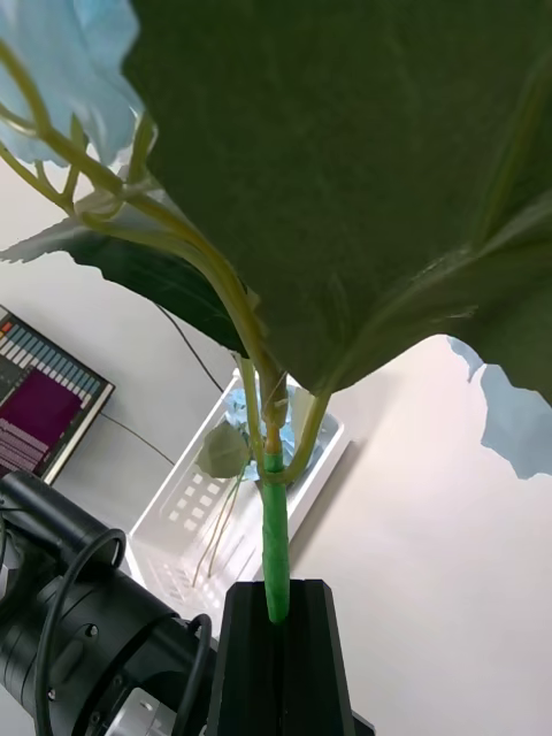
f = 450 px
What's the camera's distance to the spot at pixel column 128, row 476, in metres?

2.191 metres

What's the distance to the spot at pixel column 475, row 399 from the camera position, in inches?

21.2 inches

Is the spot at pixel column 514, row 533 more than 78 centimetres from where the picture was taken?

No

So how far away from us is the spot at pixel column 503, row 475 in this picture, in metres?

0.455 metres

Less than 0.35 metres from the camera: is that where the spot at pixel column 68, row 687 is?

Yes

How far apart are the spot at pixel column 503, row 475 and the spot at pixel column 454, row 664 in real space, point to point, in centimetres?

18.0 centimetres

